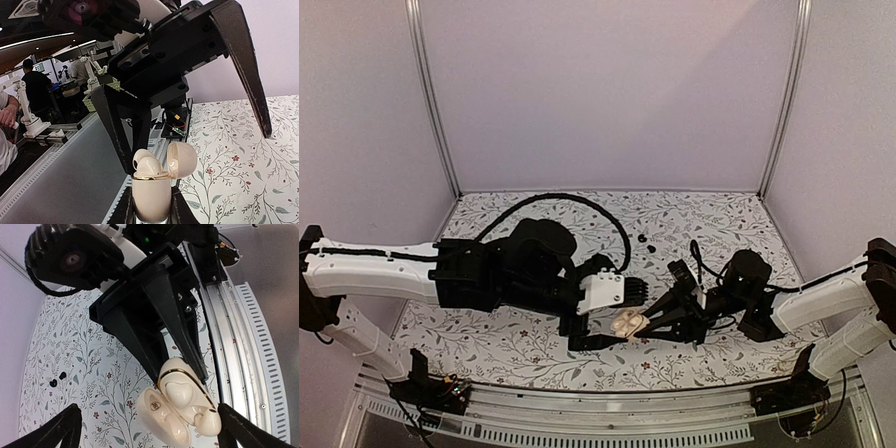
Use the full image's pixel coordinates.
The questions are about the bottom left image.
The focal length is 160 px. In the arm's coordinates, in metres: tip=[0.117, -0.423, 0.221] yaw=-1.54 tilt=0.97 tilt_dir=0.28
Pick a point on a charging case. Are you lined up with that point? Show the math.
Charging case: pixel (180, 406)
Going straight down, the gripper lands at: (148, 414)
Offset right in the image ≈ 0.021 m
Offset up in the image ≈ 0.004 m
Image right, in the arm's axes = (cos(yaw), sin(yaw)) = (cos(-1.54), sin(-1.54)) = (0.031, -1.000)
Image up, in the arm's axes = (-sin(yaw), cos(yaw)) = (1.000, 0.031)
Move = offset right × image right + offset up × image up = 0.021 × (0.031, -1.000) + 0.004 × (1.000, 0.031) = (0.005, -0.021) m
New position = tip + move = (0.117, -0.423) + (0.005, -0.021) = (0.122, -0.444) m
Distance to move = √(0.005² + (-0.021)²) = 0.022 m
Lined up (within 0.02 m)? 0.022 ≥ 0.02, so no
